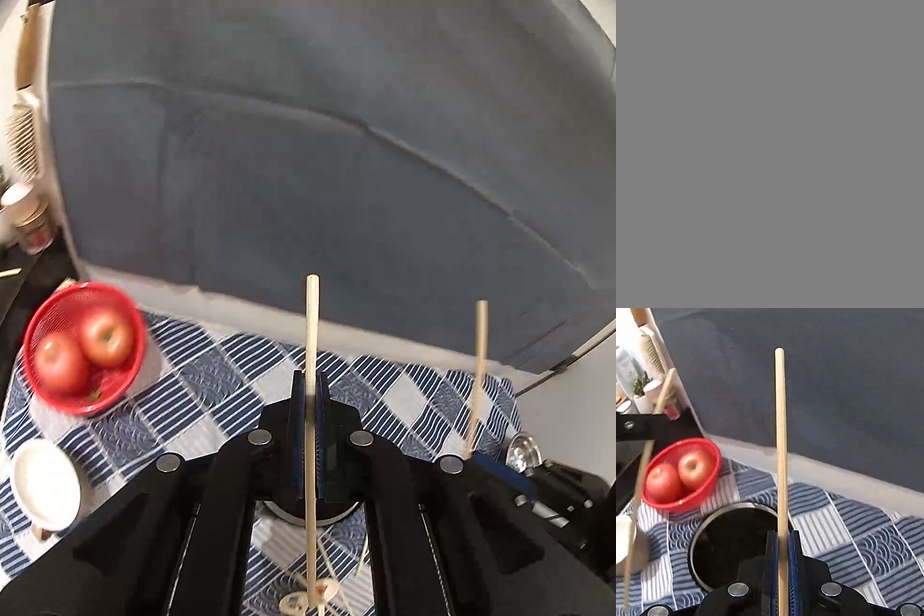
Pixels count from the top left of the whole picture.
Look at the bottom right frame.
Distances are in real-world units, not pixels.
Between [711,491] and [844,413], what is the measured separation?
0.275 metres

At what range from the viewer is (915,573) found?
306mm

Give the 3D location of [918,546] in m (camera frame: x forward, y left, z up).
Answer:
(0.333, -0.227, -0.126)

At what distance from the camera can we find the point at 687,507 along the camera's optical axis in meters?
0.456

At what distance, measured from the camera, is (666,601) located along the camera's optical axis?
351 mm

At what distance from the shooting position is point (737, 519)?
0.881 ft

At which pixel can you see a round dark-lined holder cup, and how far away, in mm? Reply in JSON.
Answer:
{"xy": [726, 544], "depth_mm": 276}

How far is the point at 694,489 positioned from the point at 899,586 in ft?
1.266

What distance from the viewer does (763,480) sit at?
1.640 ft

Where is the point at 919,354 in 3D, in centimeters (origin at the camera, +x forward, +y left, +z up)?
(24.2, -16.9, 12.5)

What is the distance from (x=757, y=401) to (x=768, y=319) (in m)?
0.170

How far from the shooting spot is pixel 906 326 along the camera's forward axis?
0.228 meters

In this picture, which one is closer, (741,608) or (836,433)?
(741,608)

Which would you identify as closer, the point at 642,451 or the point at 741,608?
the point at 741,608

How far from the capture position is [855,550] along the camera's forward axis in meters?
0.358

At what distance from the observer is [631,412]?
65.2 centimetres

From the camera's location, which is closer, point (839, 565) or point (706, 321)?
point (839, 565)

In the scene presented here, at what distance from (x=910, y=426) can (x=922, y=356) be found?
109mm
